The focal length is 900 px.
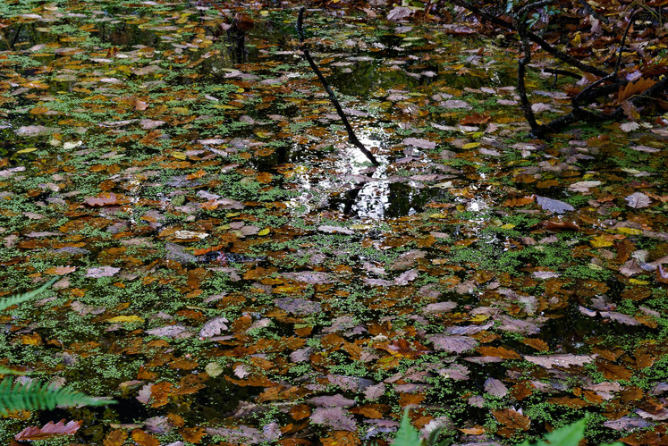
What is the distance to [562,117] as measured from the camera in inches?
184

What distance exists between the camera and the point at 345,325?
9.81 ft

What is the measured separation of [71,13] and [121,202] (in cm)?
336

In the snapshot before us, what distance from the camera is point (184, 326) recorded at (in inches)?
117

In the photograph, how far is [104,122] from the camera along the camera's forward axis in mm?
4653

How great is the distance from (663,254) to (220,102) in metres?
2.55

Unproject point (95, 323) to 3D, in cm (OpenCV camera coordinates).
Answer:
(-76, 31, 298)

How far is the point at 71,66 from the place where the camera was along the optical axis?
550 centimetres

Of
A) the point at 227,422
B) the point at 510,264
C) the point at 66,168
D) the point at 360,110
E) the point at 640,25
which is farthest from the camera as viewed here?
the point at 640,25

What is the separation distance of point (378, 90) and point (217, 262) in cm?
210

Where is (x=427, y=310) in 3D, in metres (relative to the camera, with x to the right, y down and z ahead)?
(0.32, 0.29, 3.07)

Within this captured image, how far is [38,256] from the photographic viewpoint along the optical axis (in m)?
3.36

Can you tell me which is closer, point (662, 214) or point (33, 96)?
point (662, 214)

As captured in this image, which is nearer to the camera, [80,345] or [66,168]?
[80,345]

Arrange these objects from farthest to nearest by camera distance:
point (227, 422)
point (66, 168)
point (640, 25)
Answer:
point (640, 25), point (66, 168), point (227, 422)

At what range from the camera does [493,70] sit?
554 centimetres

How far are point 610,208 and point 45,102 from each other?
3017 mm

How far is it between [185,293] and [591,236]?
159 cm

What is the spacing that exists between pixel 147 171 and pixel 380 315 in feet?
5.04

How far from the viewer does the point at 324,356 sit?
9.29 ft

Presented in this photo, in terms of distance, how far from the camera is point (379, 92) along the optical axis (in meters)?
5.11

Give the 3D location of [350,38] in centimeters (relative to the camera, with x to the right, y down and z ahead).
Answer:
(11, -127, 614)

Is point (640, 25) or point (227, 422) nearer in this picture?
point (227, 422)
